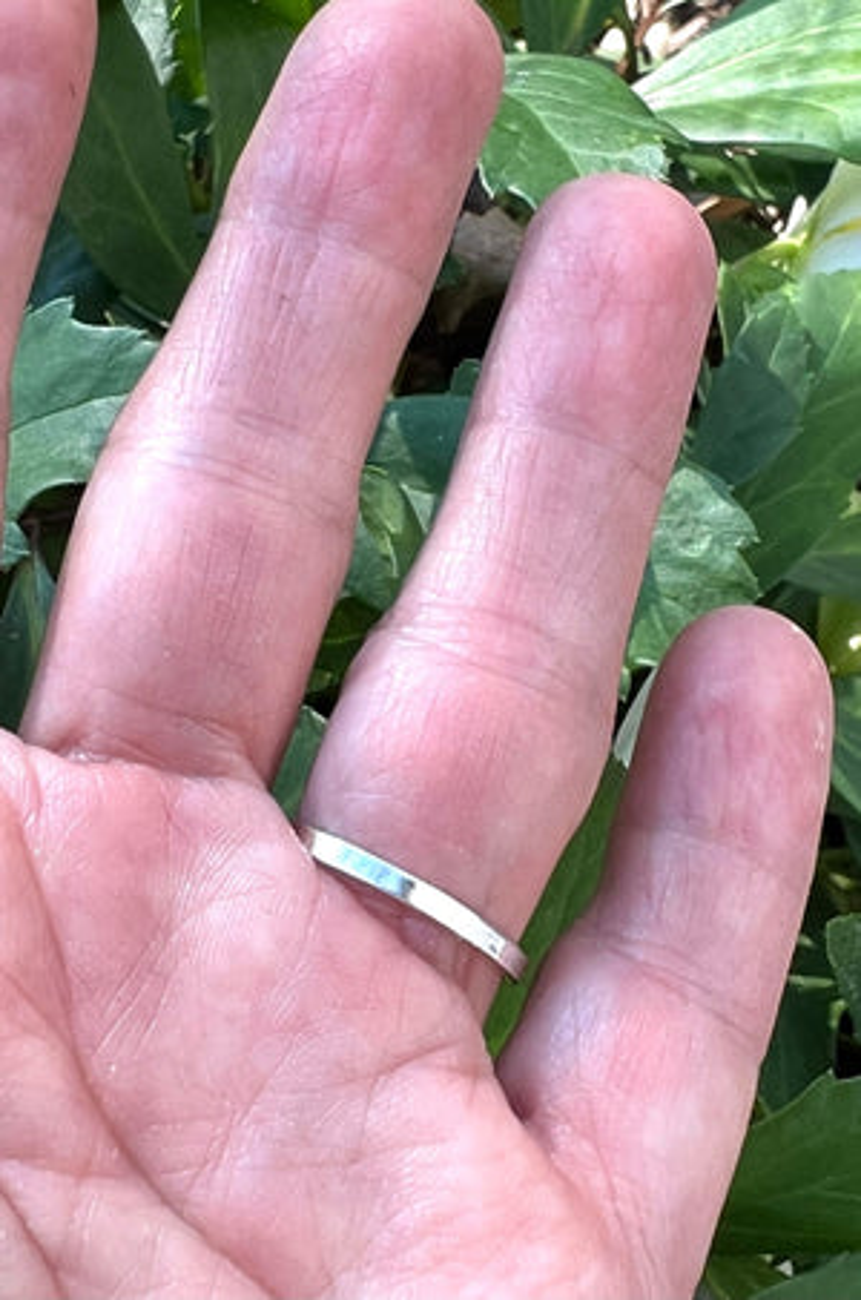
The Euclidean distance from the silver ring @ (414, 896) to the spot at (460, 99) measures 7 centimetres.
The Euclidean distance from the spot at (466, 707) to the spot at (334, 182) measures 5 centimetres.
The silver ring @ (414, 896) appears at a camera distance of 26 centimetres.
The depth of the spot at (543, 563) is 27 centimetres.
